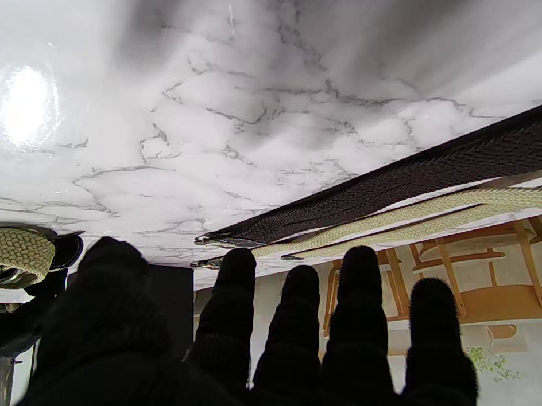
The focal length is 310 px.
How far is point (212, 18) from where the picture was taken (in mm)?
106

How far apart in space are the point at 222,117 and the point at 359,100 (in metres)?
0.067

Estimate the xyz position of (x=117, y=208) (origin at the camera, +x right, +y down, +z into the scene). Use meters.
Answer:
(-0.125, 0.005, 0.260)

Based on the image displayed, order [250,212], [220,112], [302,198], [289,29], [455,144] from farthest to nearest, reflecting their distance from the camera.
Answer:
[250,212]
[302,198]
[455,144]
[220,112]
[289,29]

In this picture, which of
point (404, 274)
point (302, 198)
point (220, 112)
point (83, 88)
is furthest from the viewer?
point (404, 274)

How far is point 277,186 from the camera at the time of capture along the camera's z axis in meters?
0.238

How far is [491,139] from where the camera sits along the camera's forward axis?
17.6 cm

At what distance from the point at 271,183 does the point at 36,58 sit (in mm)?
149

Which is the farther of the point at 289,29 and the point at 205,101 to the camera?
the point at 205,101

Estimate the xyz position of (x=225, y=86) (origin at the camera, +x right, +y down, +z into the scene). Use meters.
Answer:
(-0.019, -0.049, 0.136)

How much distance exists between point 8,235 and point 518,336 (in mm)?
692

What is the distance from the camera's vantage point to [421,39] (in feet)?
0.389

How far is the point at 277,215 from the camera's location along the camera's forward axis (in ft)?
0.946

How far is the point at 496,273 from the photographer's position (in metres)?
0.533

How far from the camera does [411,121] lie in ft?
0.557

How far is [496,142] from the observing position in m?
0.177

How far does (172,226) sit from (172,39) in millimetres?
226

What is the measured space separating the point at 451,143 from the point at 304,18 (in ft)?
0.433

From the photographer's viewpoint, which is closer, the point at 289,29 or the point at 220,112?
the point at 289,29

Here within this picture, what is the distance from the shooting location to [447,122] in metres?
0.172

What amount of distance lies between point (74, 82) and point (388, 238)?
1.204 ft

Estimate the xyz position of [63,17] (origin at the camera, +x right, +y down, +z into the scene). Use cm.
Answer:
(-6.6, -5.9, 10.3)

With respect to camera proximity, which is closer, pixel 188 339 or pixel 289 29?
pixel 289 29
